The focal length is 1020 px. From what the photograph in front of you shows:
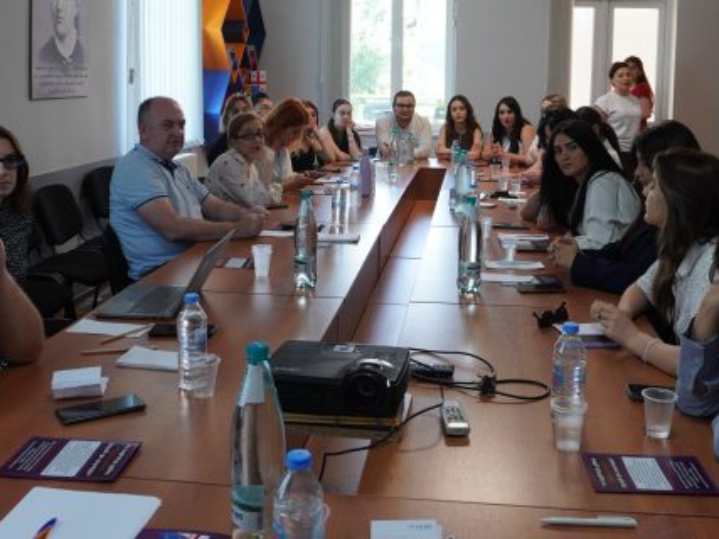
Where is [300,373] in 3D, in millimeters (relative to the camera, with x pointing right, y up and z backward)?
(-115, -202, -1989)

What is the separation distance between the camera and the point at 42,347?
99.6 inches

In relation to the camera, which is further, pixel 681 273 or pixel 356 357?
pixel 681 273

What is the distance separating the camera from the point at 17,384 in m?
2.29

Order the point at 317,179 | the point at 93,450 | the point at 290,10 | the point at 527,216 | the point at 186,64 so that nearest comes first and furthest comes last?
the point at 93,450
the point at 527,216
the point at 317,179
the point at 186,64
the point at 290,10

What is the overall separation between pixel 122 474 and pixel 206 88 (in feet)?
25.6

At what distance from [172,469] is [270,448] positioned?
288mm

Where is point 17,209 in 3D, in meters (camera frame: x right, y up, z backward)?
(-1.19, 0.21, -3.51)

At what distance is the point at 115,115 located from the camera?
7.02 meters

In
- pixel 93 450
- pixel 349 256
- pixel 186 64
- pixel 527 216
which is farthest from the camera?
pixel 186 64

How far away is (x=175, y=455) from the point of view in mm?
1873

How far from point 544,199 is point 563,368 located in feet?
8.99

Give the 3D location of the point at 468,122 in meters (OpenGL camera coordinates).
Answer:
(1.04, 1.40, -9.75)

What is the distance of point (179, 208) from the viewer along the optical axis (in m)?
4.59

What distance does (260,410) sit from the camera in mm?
1598

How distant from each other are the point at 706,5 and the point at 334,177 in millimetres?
5929

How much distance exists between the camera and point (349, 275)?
3.65 m

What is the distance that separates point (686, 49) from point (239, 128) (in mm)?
7580

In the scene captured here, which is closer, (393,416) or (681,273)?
(393,416)

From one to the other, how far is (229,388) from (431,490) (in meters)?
0.67

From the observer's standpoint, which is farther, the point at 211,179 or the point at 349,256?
the point at 211,179

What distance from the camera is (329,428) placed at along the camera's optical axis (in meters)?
1.98

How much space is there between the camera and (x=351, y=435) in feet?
6.54
